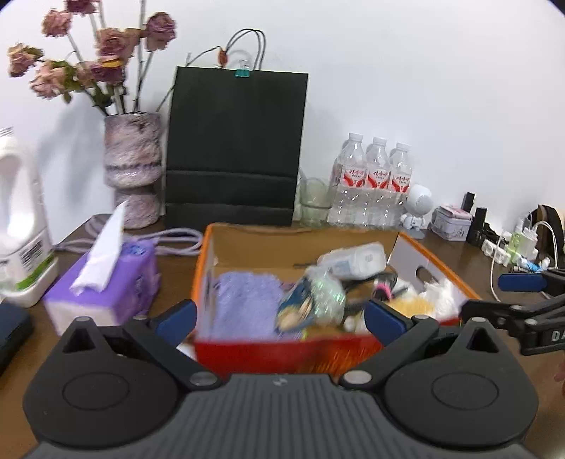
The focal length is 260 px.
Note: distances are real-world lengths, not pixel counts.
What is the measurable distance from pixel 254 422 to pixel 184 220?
47.3cm

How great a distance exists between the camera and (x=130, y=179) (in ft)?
1.420

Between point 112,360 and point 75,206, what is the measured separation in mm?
717

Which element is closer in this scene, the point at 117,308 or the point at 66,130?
the point at 117,308

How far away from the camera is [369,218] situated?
2.013 ft

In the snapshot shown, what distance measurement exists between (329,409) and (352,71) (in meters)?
0.632

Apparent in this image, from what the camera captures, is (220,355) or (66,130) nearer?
(220,355)

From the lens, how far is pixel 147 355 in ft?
0.225

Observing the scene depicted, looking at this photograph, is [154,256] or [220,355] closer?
[220,355]

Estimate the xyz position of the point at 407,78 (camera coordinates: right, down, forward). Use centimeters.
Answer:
(31.0, -38.9, 51.0)

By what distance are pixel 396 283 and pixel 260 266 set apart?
20.8 centimetres

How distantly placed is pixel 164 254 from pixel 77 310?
0.225 metres

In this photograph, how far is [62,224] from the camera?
0.558 meters

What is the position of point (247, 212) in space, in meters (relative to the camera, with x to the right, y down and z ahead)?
(-0.066, -0.046, 0.495)

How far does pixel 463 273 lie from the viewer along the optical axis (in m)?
0.460

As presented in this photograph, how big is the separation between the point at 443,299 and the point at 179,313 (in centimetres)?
31.1

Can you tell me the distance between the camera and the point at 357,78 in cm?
50.8

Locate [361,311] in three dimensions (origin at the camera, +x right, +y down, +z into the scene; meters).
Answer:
(0.089, 0.084, 0.279)

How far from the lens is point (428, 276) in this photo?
353mm

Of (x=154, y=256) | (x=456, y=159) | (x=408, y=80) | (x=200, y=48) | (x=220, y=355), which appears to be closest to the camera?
(x=220, y=355)

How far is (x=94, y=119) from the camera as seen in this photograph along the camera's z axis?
1.560ft

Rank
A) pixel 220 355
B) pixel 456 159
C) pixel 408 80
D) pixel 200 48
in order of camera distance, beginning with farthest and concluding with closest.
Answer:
pixel 456 159 > pixel 408 80 > pixel 200 48 > pixel 220 355

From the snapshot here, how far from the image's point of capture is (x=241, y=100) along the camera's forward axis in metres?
0.421
